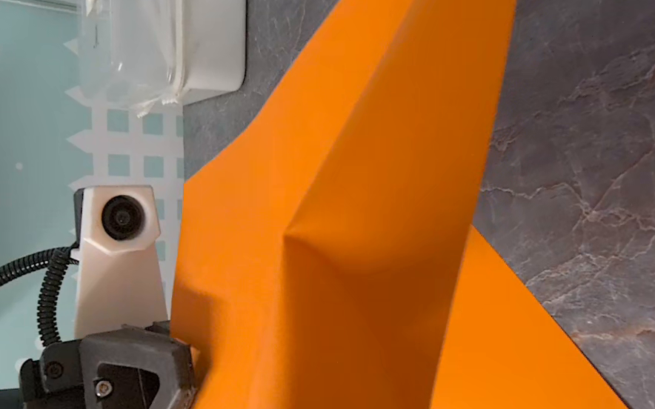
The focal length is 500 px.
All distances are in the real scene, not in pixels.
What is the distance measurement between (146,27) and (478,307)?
1.267 ft

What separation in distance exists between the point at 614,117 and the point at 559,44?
4.1 centimetres

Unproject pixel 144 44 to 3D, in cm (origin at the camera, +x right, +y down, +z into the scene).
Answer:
(-17.3, -13.7, 47.5)

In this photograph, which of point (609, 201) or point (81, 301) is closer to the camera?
point (609, 201)

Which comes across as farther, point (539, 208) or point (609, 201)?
point (539, 208)

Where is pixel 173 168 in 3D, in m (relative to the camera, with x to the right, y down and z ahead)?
(-0.240, -0.049, 0.771)

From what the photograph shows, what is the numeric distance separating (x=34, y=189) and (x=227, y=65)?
14.01 inches

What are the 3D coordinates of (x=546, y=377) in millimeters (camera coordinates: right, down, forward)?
(100, 74, 225)

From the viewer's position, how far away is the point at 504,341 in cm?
24.6

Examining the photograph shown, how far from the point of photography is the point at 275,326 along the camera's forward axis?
0.084 m

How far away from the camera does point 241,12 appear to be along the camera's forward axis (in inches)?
20.33

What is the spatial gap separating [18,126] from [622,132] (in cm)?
70.2

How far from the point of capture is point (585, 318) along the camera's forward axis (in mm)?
211

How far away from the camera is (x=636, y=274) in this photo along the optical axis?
0.642 feet

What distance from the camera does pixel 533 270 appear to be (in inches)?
9.21

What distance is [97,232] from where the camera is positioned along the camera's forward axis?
9.14 inches

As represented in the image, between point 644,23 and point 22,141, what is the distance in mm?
703

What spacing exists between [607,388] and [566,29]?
142mm

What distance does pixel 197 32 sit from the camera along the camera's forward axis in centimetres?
48.8

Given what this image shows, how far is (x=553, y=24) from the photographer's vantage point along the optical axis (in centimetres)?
23.0
